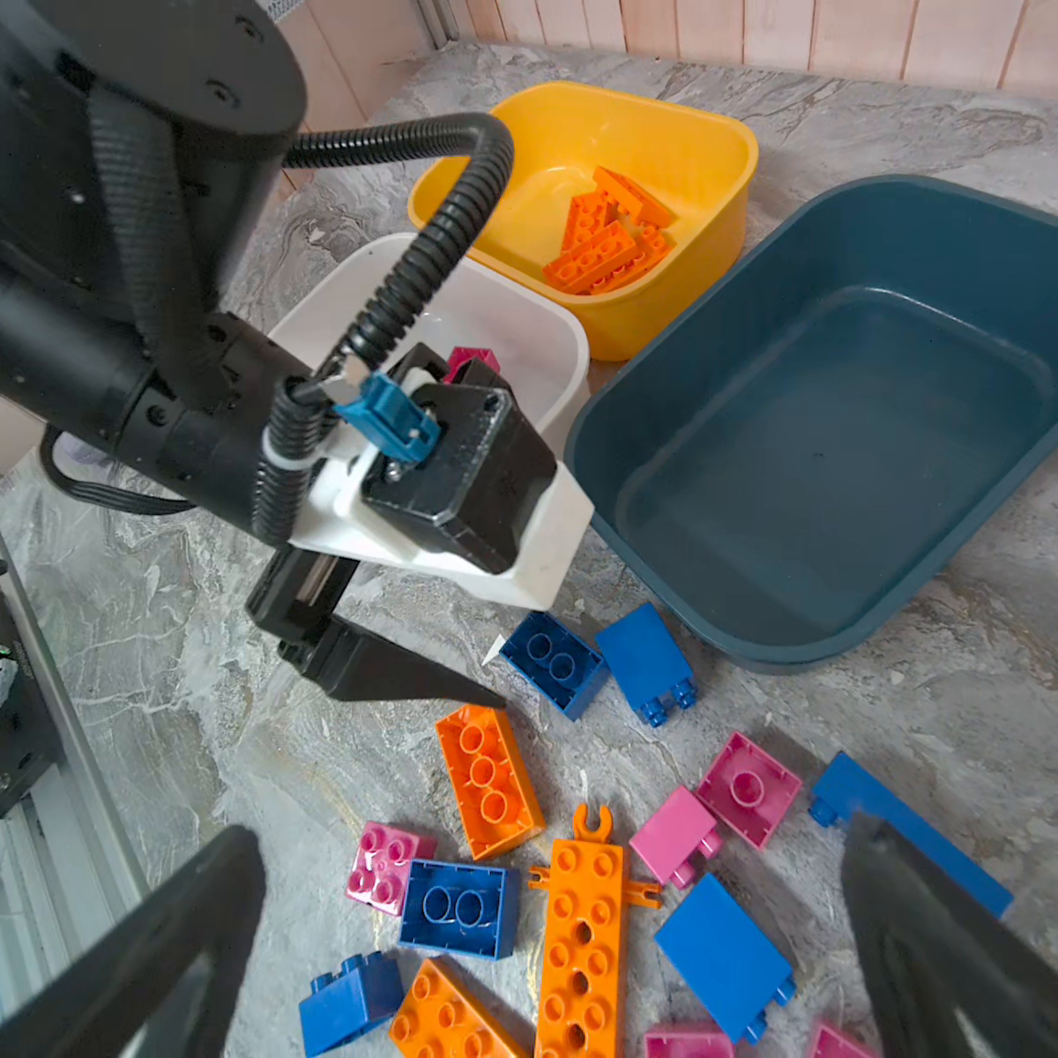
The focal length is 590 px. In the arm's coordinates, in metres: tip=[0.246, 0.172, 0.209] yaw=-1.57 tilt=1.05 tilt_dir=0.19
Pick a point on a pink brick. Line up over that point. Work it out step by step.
Pink brick: pixel (746, 791)
Spot straight below the gripper: (672, 882)
Error right in the image ≈ 0.033 m
Error up in the image ≈ 0.031 m
Image right, in the arm's axes = (cos(yaw), sin(yaw)) = (cos(-1.57), sin(-1.57)) = (0.001, -1.000)
Image up, in the arm's axes = (-sin(yaw), cos(yaw)) = (1.000, 0.001)
Move = error right × image right + error up × image up = 0.033 × (0.001, -1.000) + 0.031 × (1.000, 0.001) = (0.031, -0.033) m
New position = tip + move = (0.246, 0.172) + (0.031, -0.033) = (0.277, 0.139) m
Distance to move = √(0.031² + (-0.033)²) = 0.045 m
Lined up to begin with (within 0.02 m)? 0.045 ≥ 0.02, so no
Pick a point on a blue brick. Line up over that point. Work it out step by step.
Blue brick: pixel (711, 938)
Spot straight below the gripper: (672, 882)
Error right in the image ≈ 0.012 m
Error up in the image ≈ -0.017 m
Image right, in the arm's axes = (cos(yaw), sin(yaw)) = (cos(-1.57), sin(-1.57)) = (0.001, -1.000)
Image up, in the arm's axes = (-sin(yaw), cos(yaw)) = (1.000, 0.001)
Move = error right × image right + error up × image up = 0.012 × (0.001, -1.000) + (-0.017) × (1.000, 0.001) = (-0.017, -0.012) m
New position = tip + move = (0.246, 0.172) + (-0.017, -0.012) = (0.229, 0.160) m
Distance to move = √((-0.017)² + (-0.012)²) = 0.021 m
Lined up to begin with (within 0.02 m)? 0.021 ≥ 0.02, so no
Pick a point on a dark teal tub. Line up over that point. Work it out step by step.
Dark teal tub: pixel (823, 428)
Spot straight below the gripper: (672, 882)
Error right in the image ≈ 0.105 m
Error up in the image ≈ 0.203 m
Image right, in the arm's axes = (cos(yaw), sin(yaw)) = (cos(-1.57), sin(-1.57)) = (0.001, -1.000)
Image up, in the arm's axes = (-sin(yaw), cos(yaw)) = (1.000, 0.001)
Move = error right × image right + error up × image up = 0.105 × (0.001, -1.000) + 0.203 × (1.000, 0.001) = (0.203, -0.105) m
New position = tip + move = (0.246, 0.172) + (0.203, -0.105) = (0.449, 0.067) m
Distance to move = √(0.203² + (-0.105)²) = 0.229 m
Lined up to begin with (within 0.02 m)? 0.229 ≥ 0.02, so no
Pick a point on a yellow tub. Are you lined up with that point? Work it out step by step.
Yellow tub: pixel (687, 152)
Spot straight below the gripper: (672, 882)
Error right in the image ≈ 0.064 m
Error up in the image ≈ 0.412 m
Image right, in the arm's axes = (cos(yaw), sin(yaw)) = (cos(-1.57), sin(-1.57)) = (0.001, -1.000)
Image up, in the arm's axes = (-sin(yaw), cos(yaw)) = (1.000, 0.001)
Move = error right × image right + error up × image up = 0.064 × (0.001, -1.000) + 0.412 × (1.000, 0.001) = (0.412, -0.064) m
New position = tip + move = (0.246, 0.172) + (0.412, -0.064) = (0.658, 0.108) m
Distance to move = √(0.412² + (-0.064)²) = 0.417 m
Lined up (within 0.02 m)? 0.417 ≥ 0.02, so no
